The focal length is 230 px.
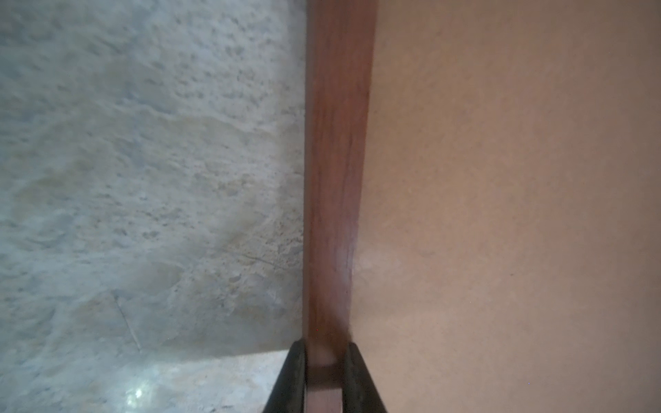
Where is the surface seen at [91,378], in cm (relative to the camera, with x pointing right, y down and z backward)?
(-8.5, 5.6, -8.5)

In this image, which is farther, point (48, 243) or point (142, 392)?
point (142, 392)

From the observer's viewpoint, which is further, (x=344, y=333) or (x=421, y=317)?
(x=421, y=317)

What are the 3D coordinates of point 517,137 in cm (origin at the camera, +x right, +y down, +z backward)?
(6.8, -2.6, -8.0)

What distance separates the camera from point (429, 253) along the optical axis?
0.090 m

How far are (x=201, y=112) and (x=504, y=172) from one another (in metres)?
0.103

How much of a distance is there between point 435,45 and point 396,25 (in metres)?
0.013

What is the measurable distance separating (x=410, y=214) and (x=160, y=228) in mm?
83

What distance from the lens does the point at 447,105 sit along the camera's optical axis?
73 mm

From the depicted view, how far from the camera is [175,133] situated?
0.065 meters

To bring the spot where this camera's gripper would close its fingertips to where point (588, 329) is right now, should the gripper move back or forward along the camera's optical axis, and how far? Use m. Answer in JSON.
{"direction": "forward", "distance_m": 0.033}

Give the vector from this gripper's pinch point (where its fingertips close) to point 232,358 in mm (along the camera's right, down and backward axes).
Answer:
(-35, 3, 0)

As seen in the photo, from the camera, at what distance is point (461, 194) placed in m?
0.083

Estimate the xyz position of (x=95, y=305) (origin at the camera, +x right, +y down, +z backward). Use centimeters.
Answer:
(-7.5, 2.8, -7.6)

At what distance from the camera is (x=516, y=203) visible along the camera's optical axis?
0.089m

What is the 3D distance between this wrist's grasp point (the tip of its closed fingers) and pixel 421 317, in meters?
0.046

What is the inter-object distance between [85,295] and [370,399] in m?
0.093

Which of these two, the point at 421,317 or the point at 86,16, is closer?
the point at 86,16

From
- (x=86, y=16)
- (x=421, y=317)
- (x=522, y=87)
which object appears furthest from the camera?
(x=421, y=317)

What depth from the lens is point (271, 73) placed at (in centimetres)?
6.4

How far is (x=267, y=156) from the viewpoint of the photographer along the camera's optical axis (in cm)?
7.1

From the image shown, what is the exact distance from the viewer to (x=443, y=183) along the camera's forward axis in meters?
0.081

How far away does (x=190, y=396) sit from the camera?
97 millimetres

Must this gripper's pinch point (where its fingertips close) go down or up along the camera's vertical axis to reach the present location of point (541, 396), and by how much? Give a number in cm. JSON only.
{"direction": "down", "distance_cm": 5.2}

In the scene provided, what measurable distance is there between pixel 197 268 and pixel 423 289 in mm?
87

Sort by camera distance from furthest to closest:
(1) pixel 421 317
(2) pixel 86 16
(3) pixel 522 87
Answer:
(1) pixel 421 317
(3) pixel 522 87
(2) pixel 86 16

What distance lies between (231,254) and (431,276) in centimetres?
7.8
